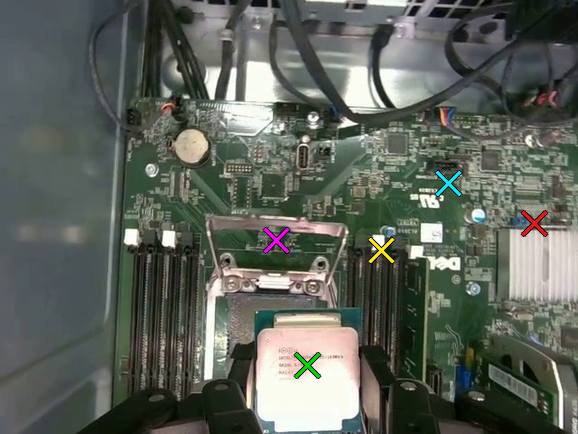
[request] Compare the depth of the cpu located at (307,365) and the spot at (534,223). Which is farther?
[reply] spot at (534,223)
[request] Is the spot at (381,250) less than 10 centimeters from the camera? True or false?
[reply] False
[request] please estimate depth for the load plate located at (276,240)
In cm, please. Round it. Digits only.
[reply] 21
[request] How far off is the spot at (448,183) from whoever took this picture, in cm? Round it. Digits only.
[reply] 22
